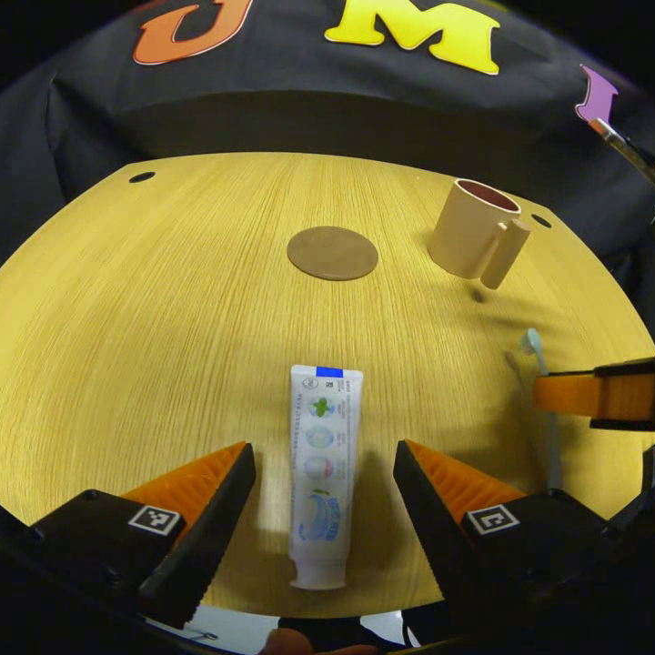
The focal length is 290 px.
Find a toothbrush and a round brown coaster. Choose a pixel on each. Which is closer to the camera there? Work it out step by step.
Toothbrush: at (532, 342), depth ≈ 20.5 cm
Round brown coaster: at (329, 251), depth ≈ 27.1 cm
Depths: 20.5 < 27.1
Answer: toothbrush
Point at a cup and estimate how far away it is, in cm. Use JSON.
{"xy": [479, 233], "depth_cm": 22.8}
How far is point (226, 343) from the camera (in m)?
0.197
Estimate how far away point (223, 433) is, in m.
0.157
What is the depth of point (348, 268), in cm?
25.9
